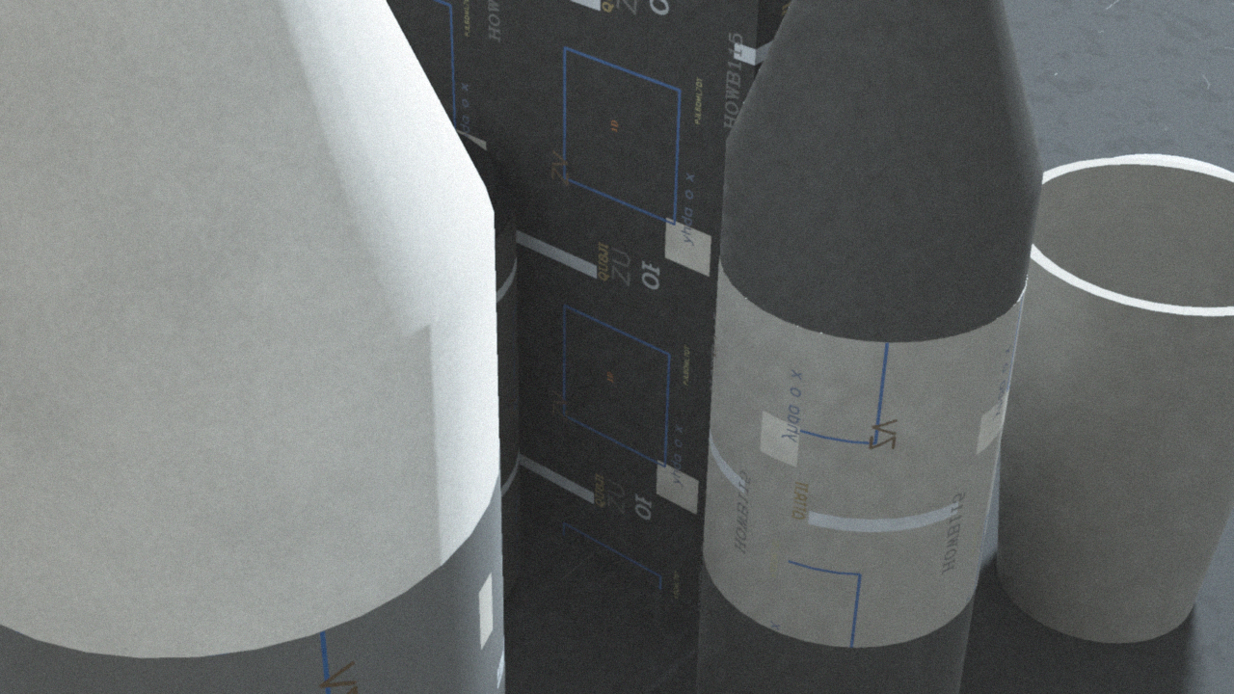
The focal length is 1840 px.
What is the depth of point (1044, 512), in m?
0.425
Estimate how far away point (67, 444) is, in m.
0.198
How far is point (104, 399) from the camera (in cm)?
19.5
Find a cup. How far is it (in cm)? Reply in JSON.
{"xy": [1120, 399], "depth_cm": 39.4}
